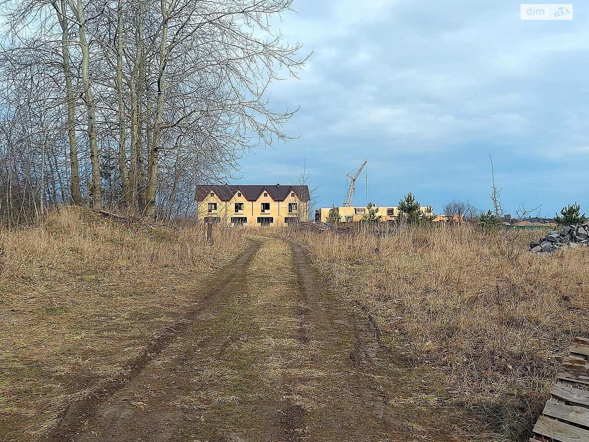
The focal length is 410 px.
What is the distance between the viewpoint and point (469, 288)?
7441 millimetres

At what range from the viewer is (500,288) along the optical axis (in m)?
7.63

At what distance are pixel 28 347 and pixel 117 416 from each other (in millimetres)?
2196

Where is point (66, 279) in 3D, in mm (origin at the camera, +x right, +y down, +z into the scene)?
(-4220, 1087, 7543)

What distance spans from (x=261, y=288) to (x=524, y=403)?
17.3 feet

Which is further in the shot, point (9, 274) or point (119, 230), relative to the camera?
point (119, 230)

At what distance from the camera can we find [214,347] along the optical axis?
4.59 meters

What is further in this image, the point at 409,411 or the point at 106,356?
the point at 106,356

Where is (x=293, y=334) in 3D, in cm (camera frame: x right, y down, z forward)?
(-1, 143, 512)

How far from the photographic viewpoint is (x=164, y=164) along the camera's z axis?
1325cm

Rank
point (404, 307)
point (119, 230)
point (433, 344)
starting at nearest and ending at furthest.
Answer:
1. point (433, 344)
2. point (404, 307)
3. point (119, 230)

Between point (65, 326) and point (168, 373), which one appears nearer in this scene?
point (168, 373)

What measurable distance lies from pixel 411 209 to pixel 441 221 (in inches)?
118

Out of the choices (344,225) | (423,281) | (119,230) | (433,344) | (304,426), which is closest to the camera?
(304,426)

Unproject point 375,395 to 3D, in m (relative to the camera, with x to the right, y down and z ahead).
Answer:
(0.69, 1.49, 3.48)

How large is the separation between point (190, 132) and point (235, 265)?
14.6 ft

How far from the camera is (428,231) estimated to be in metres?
15.3

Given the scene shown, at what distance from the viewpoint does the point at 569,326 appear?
215 inches

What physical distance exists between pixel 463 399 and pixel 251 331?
8.79 feet

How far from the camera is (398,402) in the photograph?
11.0ft

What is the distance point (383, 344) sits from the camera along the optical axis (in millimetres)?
4887

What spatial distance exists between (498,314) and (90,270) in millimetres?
7546

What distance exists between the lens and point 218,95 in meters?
12.2
